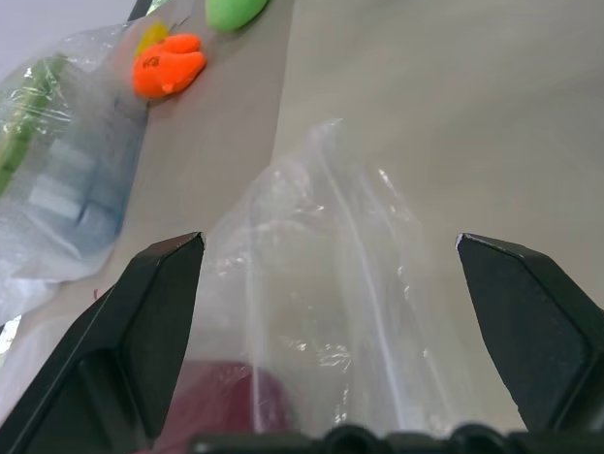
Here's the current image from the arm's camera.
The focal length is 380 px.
The point at [182, 250] lies at roughly 0.09 meters from the camera.
The point at [43, 289] lies at roughly 0.38 meters from the camera.
The point at [298, 67] lies at roughly 0.30 meters from the camera.
The point at [368, 195] lies at roughly 0.19 meters from the camera.
